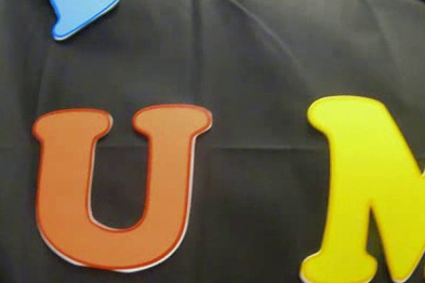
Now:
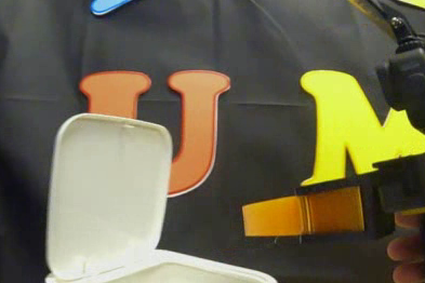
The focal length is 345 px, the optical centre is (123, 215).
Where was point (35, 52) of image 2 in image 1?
out of view
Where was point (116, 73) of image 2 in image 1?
[73, 112]
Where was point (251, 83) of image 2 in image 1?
[241, 119]
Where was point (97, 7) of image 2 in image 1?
[59, 30]
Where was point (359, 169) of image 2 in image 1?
[387, 237]
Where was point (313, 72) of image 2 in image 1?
[325, 100]
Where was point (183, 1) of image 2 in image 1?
[157, 16]
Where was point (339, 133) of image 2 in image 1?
[360, 186]
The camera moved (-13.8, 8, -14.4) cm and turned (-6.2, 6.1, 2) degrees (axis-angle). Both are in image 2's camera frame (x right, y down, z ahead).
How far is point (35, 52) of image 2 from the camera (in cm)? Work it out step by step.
In image 1: out of view, so can't triangulate
Estimated depth ≈ 67.8 cm
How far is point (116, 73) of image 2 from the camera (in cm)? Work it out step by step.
In image 1: (73, 112)
Lens distortion: too large to triangulate
Estimated depth ≈ 67.1 cm
